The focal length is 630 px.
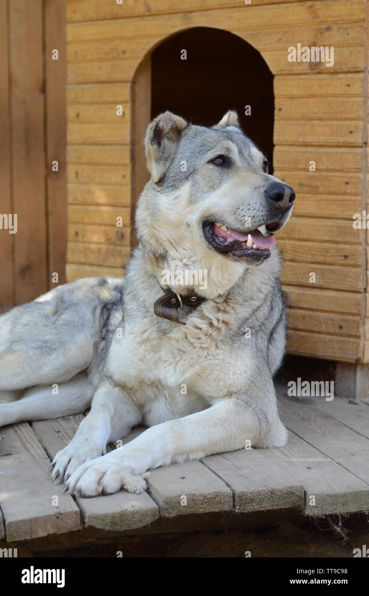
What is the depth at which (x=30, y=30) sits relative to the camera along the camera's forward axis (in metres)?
5.67

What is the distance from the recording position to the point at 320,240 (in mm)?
4031

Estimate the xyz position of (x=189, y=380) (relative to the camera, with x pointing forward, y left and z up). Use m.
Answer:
(3.13, -0.03, -0.41)

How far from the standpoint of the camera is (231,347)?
10.2 feet

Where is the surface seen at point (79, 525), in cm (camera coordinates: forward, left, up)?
(245, 40, -88)

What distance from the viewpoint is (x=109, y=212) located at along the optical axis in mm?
4789

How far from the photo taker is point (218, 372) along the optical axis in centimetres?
308

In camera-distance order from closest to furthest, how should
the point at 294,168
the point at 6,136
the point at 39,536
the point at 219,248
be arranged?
the point at 39,536 < the point at 219,248 < the point at 294,168 < the point at 6,136

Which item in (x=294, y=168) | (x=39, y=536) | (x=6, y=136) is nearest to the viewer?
(x=39, y=536)

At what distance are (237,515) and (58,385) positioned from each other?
1270 millimetres

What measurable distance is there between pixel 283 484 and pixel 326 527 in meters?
0.88

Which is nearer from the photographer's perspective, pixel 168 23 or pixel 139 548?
pixel 139 548

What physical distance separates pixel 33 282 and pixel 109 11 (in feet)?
8.40

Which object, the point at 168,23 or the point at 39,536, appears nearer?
the point at 39,536

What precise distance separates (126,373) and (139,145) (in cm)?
207

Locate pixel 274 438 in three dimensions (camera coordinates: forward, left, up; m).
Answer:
(3.15, -0.45, -0.70)

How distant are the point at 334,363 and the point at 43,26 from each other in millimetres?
3947

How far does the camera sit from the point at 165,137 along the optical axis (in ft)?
10.6

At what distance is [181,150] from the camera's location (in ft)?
10.5

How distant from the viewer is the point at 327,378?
4.26m

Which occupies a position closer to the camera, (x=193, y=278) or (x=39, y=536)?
(x=39, y=536)

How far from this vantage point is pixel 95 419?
3027 millimetres

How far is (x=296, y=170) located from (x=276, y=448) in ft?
5.98
